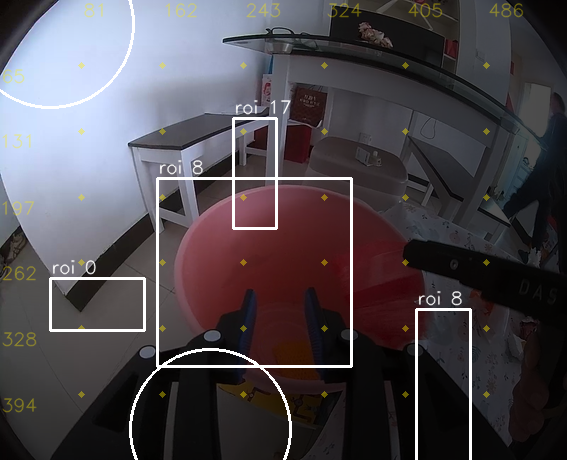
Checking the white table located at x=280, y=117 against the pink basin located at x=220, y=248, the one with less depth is the pink basin.
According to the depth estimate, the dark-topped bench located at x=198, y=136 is 640 mm from the camera.
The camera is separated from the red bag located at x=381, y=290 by 140 mm.
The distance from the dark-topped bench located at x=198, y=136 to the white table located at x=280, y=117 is 312 mm.
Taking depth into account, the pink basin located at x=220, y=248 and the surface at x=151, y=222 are 853 mm apart.
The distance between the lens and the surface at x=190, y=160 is 637 mm.
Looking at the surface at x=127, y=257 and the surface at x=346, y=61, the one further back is the surface at x=127, y=257.
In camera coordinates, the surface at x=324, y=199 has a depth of 260 mm.
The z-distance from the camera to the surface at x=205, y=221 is 206 mm.
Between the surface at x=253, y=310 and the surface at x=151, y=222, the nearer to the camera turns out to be the surface at x=253, y=310.
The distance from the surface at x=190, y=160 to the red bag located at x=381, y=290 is 686 mm.
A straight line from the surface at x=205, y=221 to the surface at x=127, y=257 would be 855 mm long.
